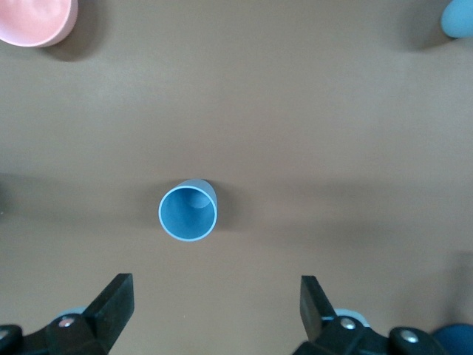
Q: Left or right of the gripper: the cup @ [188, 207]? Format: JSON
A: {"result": "left"}
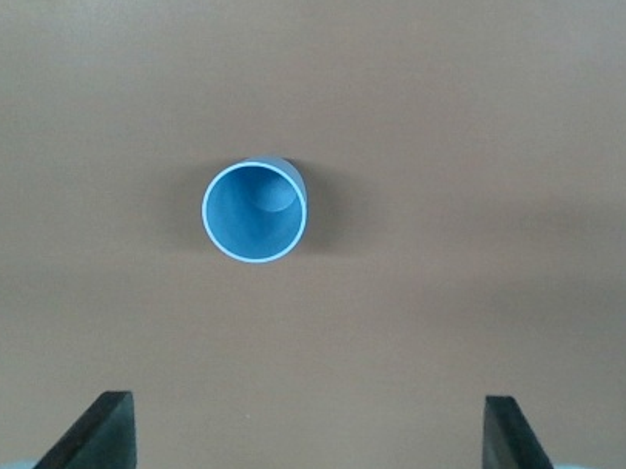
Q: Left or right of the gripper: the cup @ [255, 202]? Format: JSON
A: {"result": "left"}
